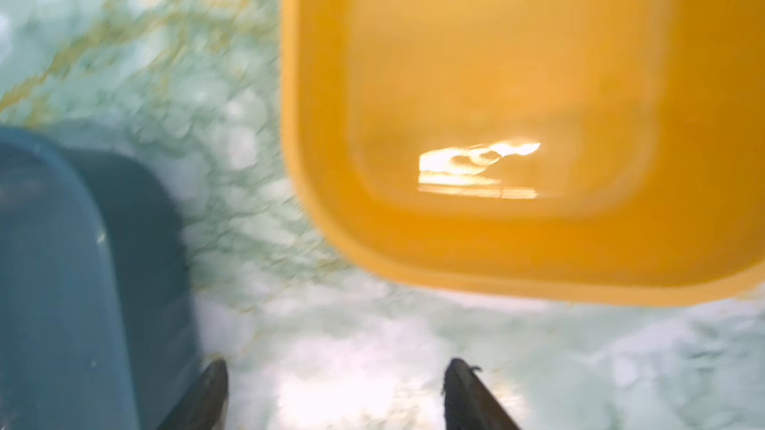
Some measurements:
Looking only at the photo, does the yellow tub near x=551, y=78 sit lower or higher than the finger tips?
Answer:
Higher
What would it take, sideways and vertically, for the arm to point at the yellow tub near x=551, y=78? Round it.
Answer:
Right 10cm, up 5cm
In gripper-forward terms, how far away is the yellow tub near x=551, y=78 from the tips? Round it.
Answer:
10cm
